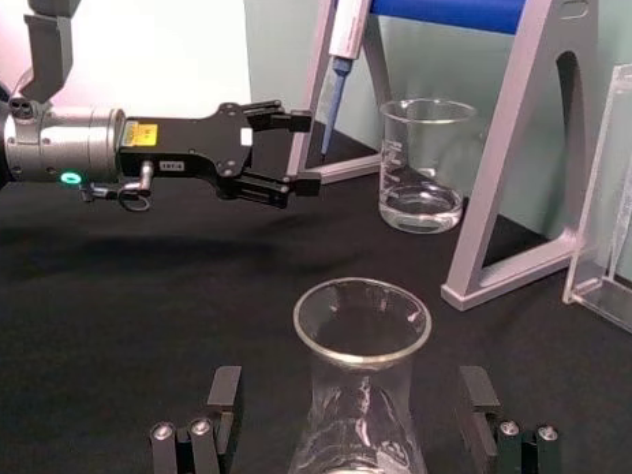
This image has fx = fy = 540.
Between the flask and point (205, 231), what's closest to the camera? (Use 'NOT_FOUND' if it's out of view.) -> The flask
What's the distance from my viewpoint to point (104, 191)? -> Around 43.3 cm
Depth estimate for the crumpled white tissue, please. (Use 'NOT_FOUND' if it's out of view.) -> NOT_FOUND
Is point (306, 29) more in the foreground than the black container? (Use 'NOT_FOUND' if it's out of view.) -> NOT_FOUND
